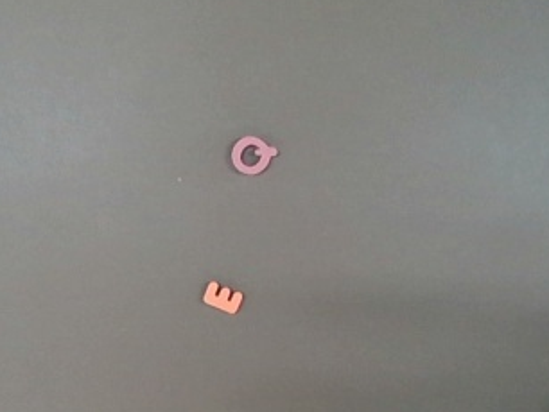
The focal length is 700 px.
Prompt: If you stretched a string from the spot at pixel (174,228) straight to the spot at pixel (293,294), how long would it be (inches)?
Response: 4.8 inches.

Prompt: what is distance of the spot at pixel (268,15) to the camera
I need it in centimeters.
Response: 62.3 centimeters.

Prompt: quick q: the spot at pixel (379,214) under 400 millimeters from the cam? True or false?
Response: False.

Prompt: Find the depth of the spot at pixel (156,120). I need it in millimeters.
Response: 614 millimeters.

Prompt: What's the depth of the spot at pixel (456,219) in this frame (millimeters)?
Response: 642 millimeters.

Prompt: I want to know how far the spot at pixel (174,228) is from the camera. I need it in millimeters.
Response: 616 millimeters.

